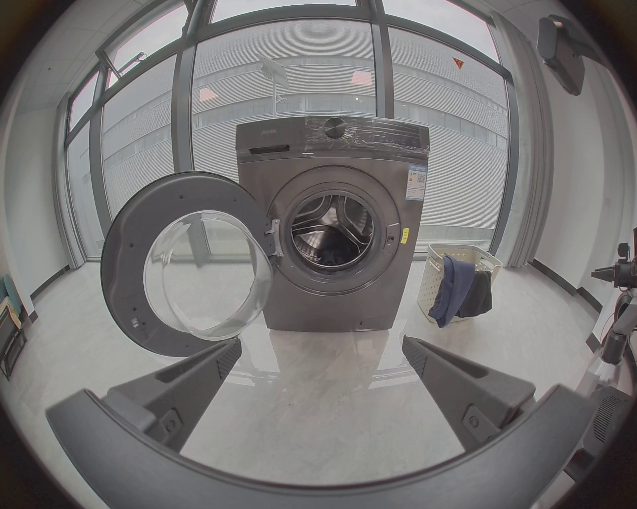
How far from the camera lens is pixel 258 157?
44.4 cm

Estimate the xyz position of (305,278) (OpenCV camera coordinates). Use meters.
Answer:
(-0.049, 0.089, 0.625)

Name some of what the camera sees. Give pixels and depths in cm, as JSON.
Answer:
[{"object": "open door", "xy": [189, 265], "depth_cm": 30.7}]

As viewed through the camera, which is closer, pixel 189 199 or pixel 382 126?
pixel 189 199

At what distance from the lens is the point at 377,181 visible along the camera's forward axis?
1.548 ft

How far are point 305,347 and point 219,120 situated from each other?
1581 millimetres

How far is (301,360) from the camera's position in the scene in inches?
24.66

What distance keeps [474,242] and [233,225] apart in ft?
6.84

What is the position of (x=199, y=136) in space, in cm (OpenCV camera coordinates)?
(-91.7, -91.6, 100.5)

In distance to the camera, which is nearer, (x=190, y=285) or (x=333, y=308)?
(x=190, y=285)

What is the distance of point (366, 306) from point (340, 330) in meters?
0.17

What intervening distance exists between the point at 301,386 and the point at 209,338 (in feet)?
1.37

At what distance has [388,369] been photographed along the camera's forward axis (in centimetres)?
56.6

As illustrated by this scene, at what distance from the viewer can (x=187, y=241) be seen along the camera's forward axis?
295mm

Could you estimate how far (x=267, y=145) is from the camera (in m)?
0.42

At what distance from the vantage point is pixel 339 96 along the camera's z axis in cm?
92.2

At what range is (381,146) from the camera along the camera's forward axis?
416mm
